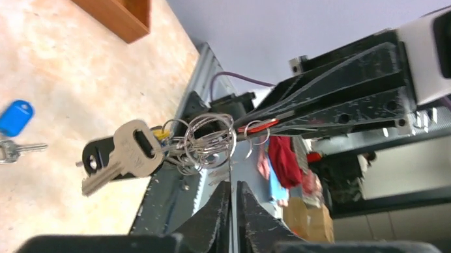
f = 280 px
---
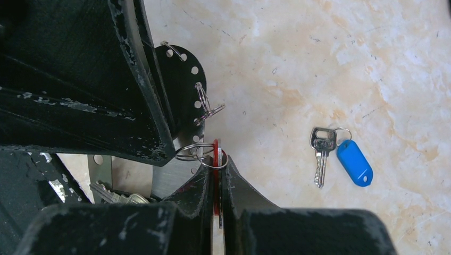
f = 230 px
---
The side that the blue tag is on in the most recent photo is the right.
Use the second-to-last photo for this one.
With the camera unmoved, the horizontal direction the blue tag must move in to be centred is right.
